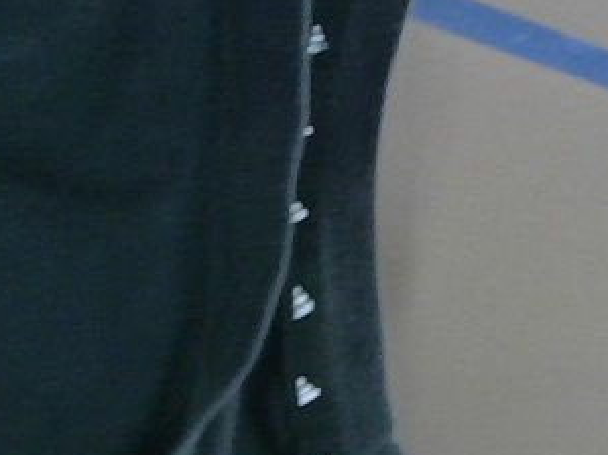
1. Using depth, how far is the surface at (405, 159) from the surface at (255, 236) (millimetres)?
~49 millimetres
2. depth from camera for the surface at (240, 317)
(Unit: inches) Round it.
~7 inches
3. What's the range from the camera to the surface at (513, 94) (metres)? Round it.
~0.23 metres
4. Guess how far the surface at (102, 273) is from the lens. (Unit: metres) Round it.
~0.18 metres
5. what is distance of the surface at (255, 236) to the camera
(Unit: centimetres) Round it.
~19 centimetres
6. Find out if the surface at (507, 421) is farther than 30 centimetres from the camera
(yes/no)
no
